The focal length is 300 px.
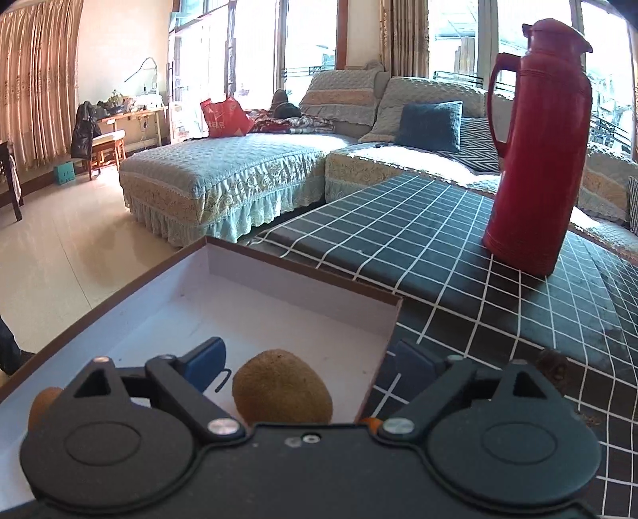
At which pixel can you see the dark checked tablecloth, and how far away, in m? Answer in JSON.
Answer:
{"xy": [459, 260], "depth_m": 0.360}

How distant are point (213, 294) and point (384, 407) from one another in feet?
0.635

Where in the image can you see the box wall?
[379, 351]

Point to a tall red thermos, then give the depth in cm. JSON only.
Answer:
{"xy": [538, 152], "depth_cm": 28.4}

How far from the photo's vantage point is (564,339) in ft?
0.751

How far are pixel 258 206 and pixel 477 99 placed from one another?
1517 mm

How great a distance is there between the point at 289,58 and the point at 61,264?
2784 mm

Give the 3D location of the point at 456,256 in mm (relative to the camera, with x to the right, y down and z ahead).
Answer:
(192, -21, 368)

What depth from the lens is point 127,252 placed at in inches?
49.99

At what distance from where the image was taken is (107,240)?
4.492 feet

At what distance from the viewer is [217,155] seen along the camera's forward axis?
1.155 meters

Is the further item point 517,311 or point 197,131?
point 197,131

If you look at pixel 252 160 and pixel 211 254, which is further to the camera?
pixel 252 160

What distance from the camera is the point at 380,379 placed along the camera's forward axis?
220 millimetres

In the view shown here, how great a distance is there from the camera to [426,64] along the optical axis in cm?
170.0

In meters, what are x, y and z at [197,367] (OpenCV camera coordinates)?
(-0.044, 0.036, 0.103)

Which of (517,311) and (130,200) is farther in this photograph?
(130,200)

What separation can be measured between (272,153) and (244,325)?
3.869ft

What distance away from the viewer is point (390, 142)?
1.628m

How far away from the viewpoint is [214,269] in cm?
31.1
